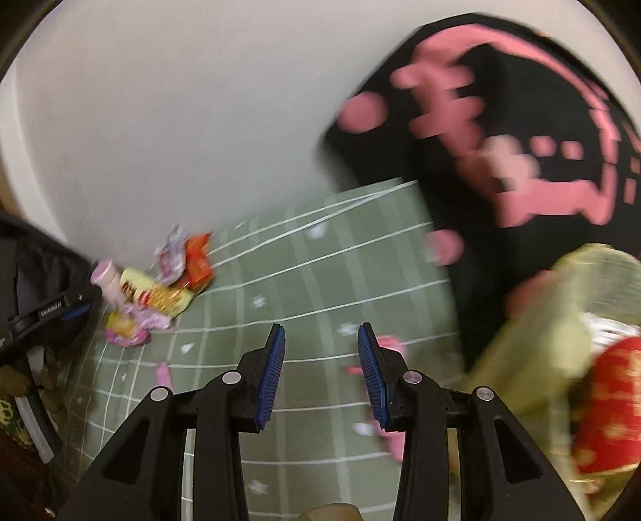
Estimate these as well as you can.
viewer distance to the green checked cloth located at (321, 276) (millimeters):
242
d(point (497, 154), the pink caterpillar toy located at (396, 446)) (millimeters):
242
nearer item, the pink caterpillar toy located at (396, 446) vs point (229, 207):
pink caterpillar toy located at (396, 446)
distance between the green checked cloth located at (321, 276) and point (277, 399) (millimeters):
125
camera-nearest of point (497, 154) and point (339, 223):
point (497, 154)
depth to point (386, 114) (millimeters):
206
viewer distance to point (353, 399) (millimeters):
197
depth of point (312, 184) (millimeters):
288
